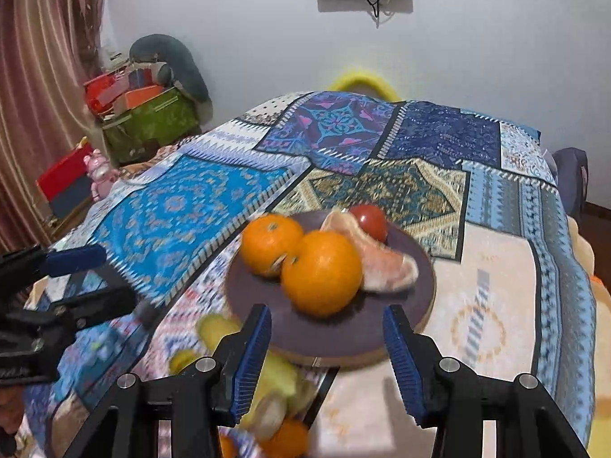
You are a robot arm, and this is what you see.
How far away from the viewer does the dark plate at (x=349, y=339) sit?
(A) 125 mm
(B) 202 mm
(B) 202 mm
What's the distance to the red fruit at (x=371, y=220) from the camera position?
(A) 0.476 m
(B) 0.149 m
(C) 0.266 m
(C) 0.266 m
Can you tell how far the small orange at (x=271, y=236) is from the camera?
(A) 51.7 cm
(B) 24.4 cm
(B) 24.4 cm
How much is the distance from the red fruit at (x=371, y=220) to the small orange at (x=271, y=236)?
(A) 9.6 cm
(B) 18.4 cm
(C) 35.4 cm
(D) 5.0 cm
(A) 9.6 cm
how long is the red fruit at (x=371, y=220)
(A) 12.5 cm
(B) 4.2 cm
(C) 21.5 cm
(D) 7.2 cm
(B) 4.2 cm
